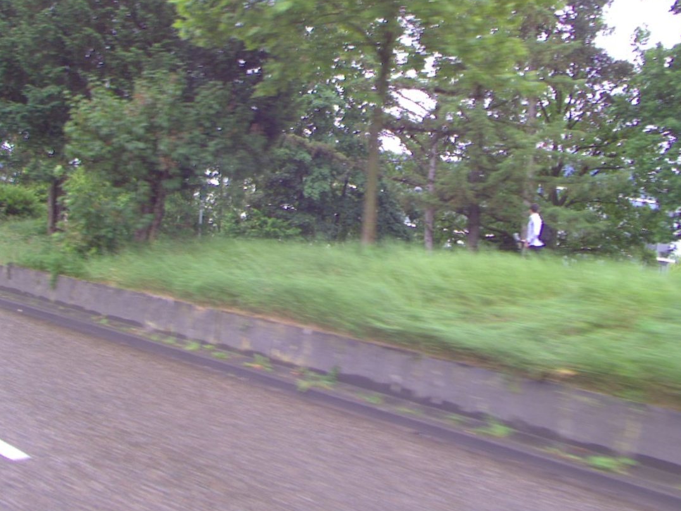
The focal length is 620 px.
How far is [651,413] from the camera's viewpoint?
536 centimetres

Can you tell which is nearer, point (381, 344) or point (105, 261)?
point (381, 344)

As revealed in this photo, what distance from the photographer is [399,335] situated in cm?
681

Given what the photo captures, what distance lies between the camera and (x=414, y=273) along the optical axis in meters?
8.01

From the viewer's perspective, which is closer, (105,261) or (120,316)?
(120,316)

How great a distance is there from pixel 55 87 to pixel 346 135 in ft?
67.2

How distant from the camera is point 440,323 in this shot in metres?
6.97

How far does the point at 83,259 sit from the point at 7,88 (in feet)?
14.3

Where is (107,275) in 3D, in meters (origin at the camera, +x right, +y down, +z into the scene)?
(-3.73, 0.30, 9.84)

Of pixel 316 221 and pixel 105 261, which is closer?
pixel 105 261

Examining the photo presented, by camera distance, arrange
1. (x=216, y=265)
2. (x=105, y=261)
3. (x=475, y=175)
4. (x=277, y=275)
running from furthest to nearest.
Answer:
(x=475, y=175), (x=105, y=261), (x=216, y=265), (x=277, y=275)

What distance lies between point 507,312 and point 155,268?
521 centimetres

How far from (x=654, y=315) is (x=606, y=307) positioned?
1.64 feet

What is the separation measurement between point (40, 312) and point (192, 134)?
3.70 metres

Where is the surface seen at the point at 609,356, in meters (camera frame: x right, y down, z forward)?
(2.34, 0.85, 5.55)

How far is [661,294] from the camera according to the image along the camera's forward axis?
23.1ft

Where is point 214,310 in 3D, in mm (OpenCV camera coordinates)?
(-1694, 712, 8300)

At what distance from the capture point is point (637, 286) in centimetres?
695

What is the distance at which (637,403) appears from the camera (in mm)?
5457

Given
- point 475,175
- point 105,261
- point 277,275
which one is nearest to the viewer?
point 277,275

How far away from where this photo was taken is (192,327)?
28.0ft

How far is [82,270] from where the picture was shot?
1034 cm

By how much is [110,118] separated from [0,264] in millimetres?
3495
